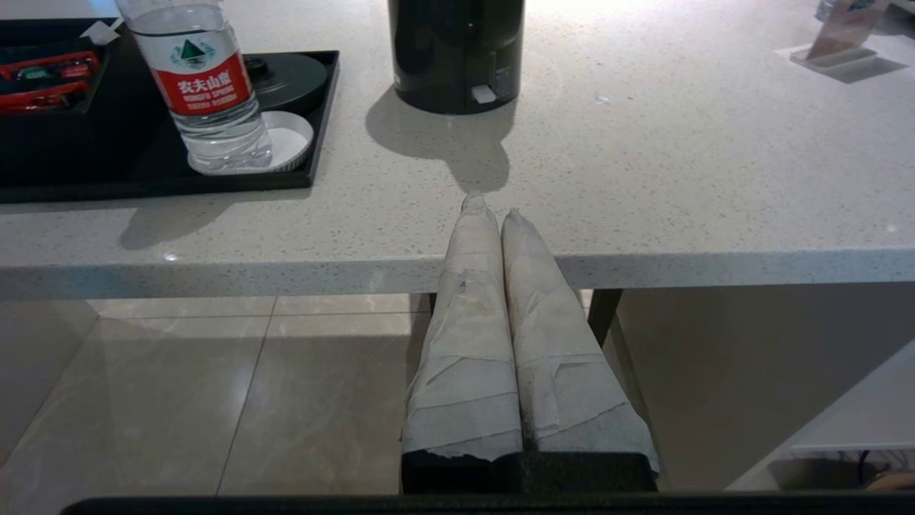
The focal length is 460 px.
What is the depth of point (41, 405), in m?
1.144
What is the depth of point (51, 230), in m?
0.325
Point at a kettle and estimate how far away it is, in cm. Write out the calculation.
Location: (457, 54)
Edge pixels: (393, 57), (521, 57)
Span in pixels = 521 - 393 = 128 px
True span ~ 11.3 cm
Depth = focal length * true span / span in pixels = 460 * 11.3 / 128 = 40.6 cm
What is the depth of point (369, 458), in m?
1.068
